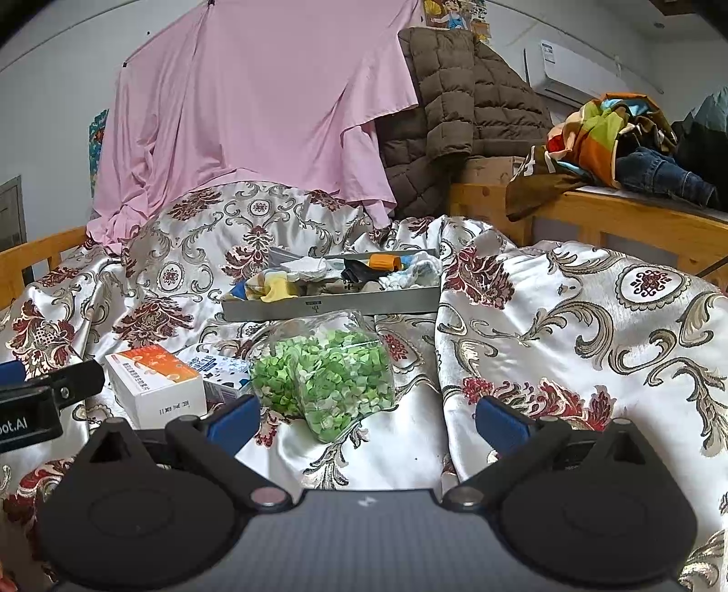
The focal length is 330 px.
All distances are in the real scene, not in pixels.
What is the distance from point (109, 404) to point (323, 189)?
1.007 meters

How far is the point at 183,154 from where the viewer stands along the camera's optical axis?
3.308 ft

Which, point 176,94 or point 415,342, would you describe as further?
point 176,94

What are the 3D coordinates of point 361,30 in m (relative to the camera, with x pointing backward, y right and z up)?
(-0.990, -0.026, 1.143)

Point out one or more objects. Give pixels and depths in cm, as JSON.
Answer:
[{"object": "small box", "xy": [219, 369], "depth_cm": 34.3}, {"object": "carton", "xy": [155, 380], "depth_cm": 27.0}]

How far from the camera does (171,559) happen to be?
0.110ft

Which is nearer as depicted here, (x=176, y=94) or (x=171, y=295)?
(x=171, y=295)

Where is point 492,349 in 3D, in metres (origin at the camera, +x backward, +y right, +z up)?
(-0.333, 0.130, -0.034)

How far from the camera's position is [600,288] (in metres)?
0.291

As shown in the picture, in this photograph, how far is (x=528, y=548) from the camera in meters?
0.039

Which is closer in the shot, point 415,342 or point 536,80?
point 415,342

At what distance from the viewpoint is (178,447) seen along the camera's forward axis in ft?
0.236

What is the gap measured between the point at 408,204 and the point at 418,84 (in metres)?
0.365

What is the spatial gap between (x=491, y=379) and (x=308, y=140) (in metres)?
1.120

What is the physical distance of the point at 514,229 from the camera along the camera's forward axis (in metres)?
0.612

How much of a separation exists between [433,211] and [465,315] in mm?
578

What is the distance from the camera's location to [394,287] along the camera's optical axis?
0.478 meters

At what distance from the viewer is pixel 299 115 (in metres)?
1.063
